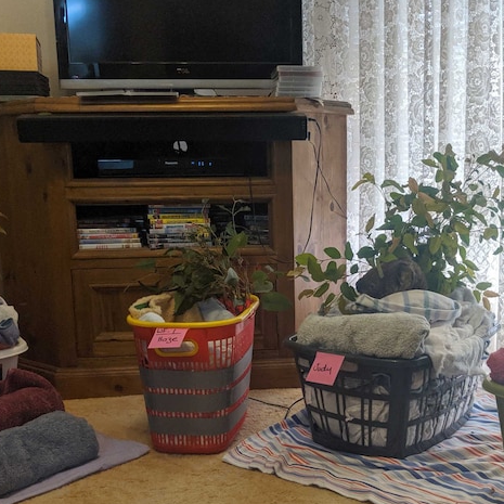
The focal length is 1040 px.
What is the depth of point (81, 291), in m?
3.390
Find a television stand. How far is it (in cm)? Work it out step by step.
Position in the image: (110, 278)
Edge pixels: (2, 265), (344, 157)
Span in pixels = sqrt((344 - 2)^2 + (265 - 157)^2) = 359 px
True span ≈ 116.7 cm
Depth = focal length * true span / span in pixels = 1040 * 116.7 / 359 = 338.1 cm
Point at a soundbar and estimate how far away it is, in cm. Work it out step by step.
Position in the image: (162, 126)
Edge pixels: (18, 128), (307, 126)
Span in pixels = sqrt((307 - 18)^2 + (128 - 126)^2) = 289 px
True span ≈ 88.3 cm
Depth = focal length * true span / span in pixels = 1040 * 88.3 / 289 = 317.8 cm
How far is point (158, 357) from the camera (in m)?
2.886
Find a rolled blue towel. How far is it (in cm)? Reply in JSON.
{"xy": [21, 455], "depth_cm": 269.7}
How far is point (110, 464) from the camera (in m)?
2.859
